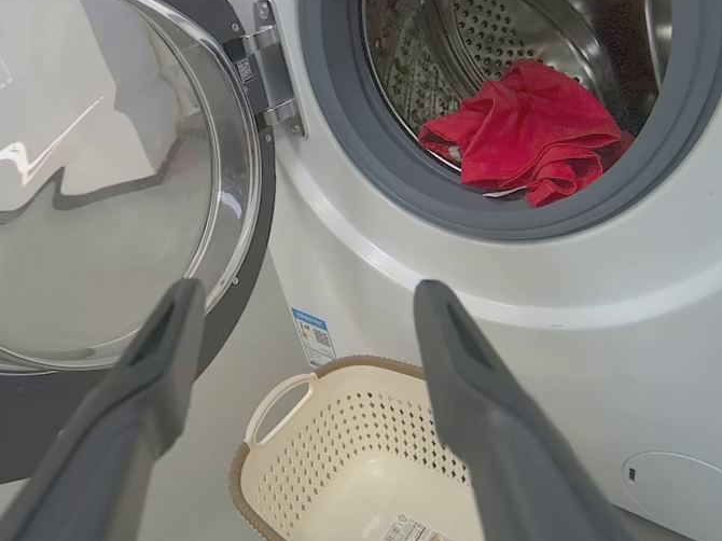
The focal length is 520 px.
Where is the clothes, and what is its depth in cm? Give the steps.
Pixel: (529, 129)
Opposite edges: (472, 187), (581, 85)
Size in pixels = sqrt((581 - 472)**2 + (187 - 85)**2) = 149 px
Physical size ~ 12.9 cm
Distance from the camera = focal length * physical size / size in pixels = 520 * 12.9 / 149 = 45.0 cm
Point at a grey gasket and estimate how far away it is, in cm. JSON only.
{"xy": [704, 102], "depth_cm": 28.1}
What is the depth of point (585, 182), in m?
0.400
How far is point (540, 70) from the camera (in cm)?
47.9
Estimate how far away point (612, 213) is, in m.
0.354
